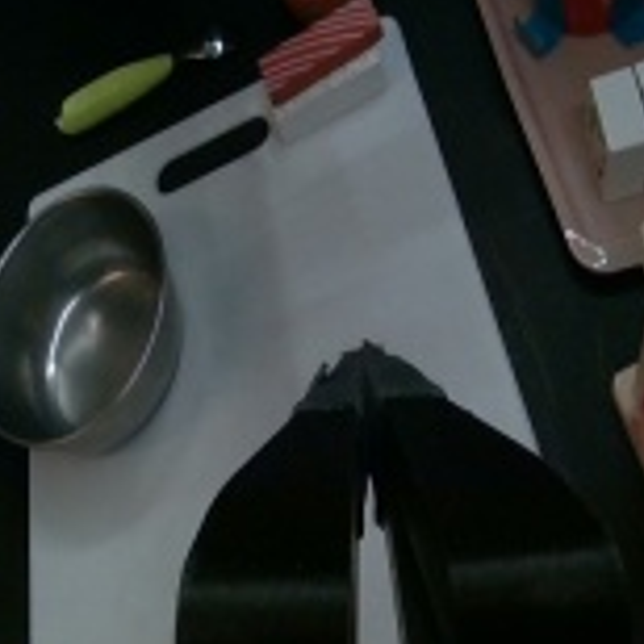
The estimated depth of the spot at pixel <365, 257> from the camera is 392 millimeters.
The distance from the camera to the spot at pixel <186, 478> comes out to 372 millimeters.
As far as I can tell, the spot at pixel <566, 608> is 71 millimeters from the camera.
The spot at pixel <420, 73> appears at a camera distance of 434 millimeters.
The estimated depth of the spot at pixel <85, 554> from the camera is 372 millimeters.
